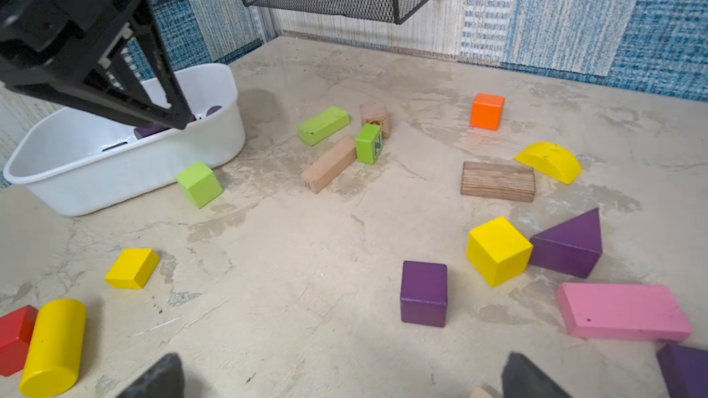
To centre the yellow cube at (499, 252), which direction would be counterproductive to pan, right or left?
left
In a per-half count of items, which half's total, right or left, does the wedge add to?
right
Packing a shelf left to right in the order shown in the photo, does the yellow cube at (499, 252) go in after or before the pink bar?
before
Measuring x from the photo's centre, increasing to the right, is the pink bar's horizontal error positive or negative?
positive
